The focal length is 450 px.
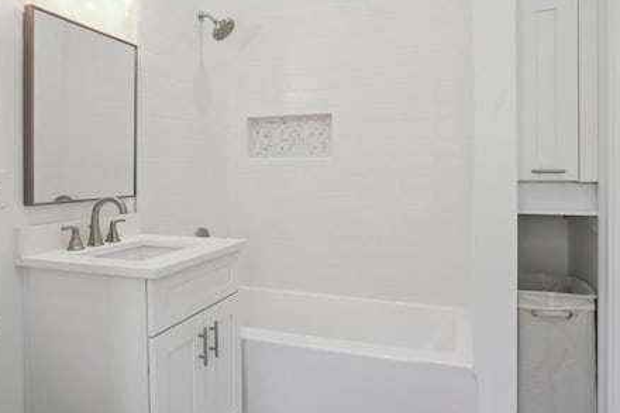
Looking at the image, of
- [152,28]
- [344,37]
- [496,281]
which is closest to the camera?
[496,281]

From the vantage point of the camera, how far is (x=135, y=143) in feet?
6.93

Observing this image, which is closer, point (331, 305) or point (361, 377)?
point (361, 377)

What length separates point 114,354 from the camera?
4.72ft

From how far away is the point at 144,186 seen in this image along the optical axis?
219 cm

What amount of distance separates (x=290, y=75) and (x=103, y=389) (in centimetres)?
212

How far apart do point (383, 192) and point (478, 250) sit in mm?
966

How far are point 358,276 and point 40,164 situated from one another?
1875 millimetres

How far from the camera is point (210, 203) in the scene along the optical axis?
2819mm

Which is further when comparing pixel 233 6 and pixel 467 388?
pixel 233 6

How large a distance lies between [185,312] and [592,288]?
180 centimetres

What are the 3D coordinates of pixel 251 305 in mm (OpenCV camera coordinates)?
(-393, 652, 2998)

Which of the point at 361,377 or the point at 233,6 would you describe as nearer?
the point at 361,377

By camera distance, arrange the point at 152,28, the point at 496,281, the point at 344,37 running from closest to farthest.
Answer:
the point at 496,281, the point at 152,28, the point at 344,37

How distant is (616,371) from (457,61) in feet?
5.49

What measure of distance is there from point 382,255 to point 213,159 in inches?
47.6

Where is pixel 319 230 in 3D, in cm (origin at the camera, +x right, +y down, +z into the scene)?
(5, 15, 290)

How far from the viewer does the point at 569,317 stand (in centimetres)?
196

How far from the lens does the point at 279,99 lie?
2.93 metres

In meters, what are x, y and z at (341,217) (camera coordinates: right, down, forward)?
(0.19, 0.07, 2.85)

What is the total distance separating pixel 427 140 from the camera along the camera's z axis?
267 cm

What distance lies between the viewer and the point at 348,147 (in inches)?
111

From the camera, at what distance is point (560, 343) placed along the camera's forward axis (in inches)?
77.4
